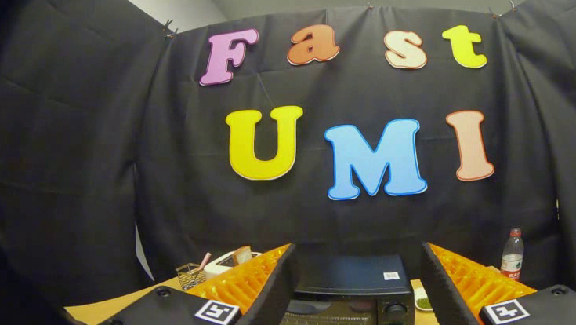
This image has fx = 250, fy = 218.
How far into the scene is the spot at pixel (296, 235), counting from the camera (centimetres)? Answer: 86.5 centimetres
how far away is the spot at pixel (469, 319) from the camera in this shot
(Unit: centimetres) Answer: 5.3 centimetres
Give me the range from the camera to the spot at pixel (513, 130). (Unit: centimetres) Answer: 64.7 centimetres
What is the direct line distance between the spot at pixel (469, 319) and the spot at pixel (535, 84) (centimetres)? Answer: 106.9 centimetres
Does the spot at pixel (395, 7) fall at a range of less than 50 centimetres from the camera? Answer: no
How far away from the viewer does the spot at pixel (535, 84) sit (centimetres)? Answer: 55.7 centimetres
